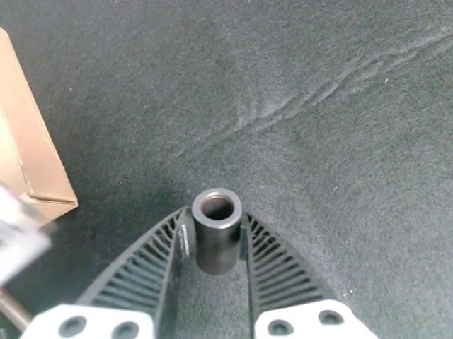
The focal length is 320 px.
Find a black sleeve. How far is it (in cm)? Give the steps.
Pixel: (216, 229)
Endpoints: (195, 231), (240, 231)
Size in pixels = 240 − 195 = 45 px
Physical size ≈ 1.7 cm
Depth = focal length × physical size / size in pixels = 320 × 1.7 / 45 = 12.1 cm
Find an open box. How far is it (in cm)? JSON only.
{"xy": [28, 142], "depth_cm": 18.8}
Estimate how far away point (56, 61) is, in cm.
22.9
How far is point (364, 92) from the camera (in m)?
0.194
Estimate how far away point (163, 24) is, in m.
0.223
